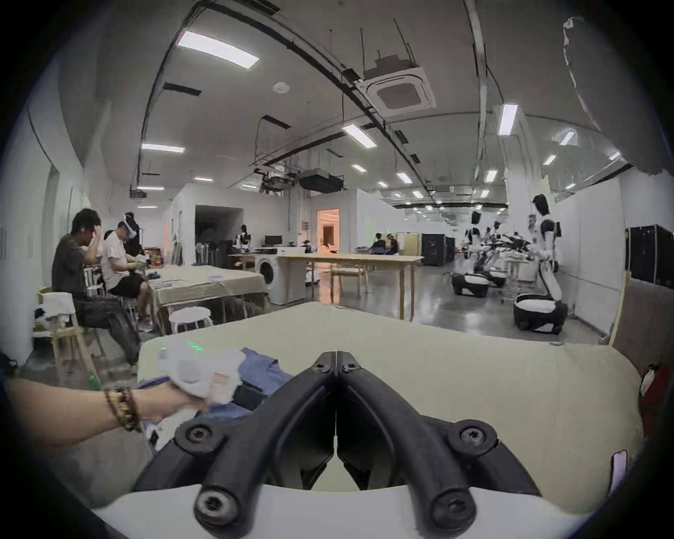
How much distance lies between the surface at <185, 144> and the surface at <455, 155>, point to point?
11.02 m

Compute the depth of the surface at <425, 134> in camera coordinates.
5.71 m

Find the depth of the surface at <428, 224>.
7.47 m

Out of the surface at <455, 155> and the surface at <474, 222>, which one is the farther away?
the surface at <455, 155>

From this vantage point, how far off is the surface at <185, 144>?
5.26 m

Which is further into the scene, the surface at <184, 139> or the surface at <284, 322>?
the surface at <184, 139>

